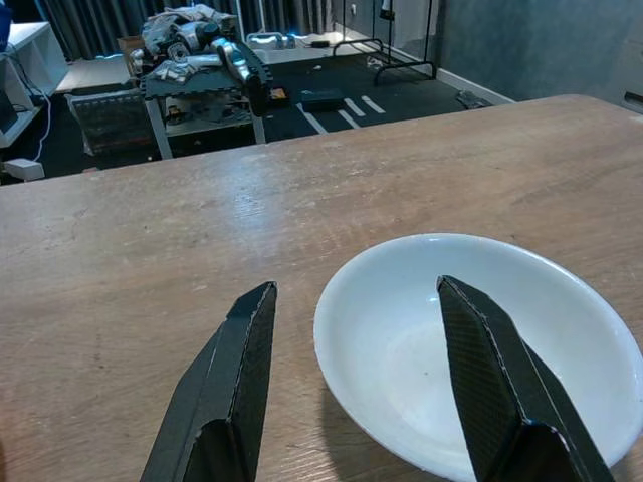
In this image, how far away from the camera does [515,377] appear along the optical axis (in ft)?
0.230

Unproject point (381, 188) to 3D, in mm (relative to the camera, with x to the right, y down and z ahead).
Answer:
(55, -51, 400)

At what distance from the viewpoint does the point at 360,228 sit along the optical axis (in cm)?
34.7

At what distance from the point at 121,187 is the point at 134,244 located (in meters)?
0.111

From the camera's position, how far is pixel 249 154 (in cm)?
47.0

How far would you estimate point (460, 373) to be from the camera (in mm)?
91

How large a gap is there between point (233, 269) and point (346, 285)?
0.114 m

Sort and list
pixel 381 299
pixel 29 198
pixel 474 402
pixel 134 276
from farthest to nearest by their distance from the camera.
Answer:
pixel 29 198
pixel 134 276
pixel 381 299
pixel 474 402

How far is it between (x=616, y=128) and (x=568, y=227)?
26.1cm

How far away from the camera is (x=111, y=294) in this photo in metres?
0.290

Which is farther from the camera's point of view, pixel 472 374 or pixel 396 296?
pixel 396 296

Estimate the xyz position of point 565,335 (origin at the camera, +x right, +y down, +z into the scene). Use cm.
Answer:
(12.6, 5.0, 21.3)

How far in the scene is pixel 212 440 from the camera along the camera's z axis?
6.6cm

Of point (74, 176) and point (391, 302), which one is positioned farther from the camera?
point (74, 176)

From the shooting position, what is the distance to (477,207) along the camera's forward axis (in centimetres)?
36.8

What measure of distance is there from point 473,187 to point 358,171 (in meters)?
0.116

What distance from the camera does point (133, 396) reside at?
0.226 metres

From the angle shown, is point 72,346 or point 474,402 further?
point 72,346

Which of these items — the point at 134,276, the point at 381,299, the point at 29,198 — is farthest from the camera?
the point at 29,198

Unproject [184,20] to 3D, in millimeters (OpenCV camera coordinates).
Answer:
(-580, -912, 1688)

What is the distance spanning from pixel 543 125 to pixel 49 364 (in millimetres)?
564

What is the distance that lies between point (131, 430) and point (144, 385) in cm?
2.6

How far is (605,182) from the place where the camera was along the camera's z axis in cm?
39.8
